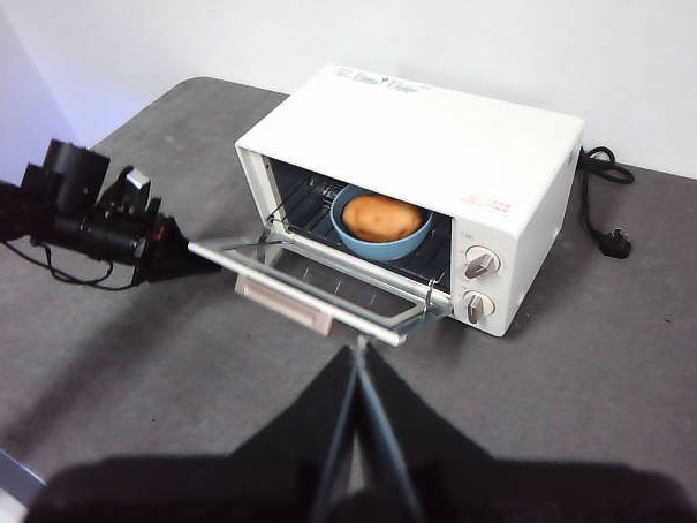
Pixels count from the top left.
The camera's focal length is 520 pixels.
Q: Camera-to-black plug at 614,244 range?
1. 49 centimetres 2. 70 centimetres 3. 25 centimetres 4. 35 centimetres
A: 2
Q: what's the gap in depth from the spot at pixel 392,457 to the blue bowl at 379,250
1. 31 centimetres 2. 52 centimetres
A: 2
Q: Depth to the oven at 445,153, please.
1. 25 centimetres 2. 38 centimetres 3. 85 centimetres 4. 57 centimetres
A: 4
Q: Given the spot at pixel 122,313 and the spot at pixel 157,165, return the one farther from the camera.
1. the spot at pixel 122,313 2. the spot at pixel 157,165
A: 2
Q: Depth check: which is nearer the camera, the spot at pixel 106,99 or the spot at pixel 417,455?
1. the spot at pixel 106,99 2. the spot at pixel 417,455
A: 2
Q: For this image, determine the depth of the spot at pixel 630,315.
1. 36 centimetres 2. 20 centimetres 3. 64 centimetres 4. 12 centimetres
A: 3
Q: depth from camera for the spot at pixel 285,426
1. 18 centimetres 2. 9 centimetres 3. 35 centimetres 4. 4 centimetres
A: 2
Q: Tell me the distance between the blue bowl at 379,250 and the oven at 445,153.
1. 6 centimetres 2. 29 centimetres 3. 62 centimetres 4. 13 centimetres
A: 4
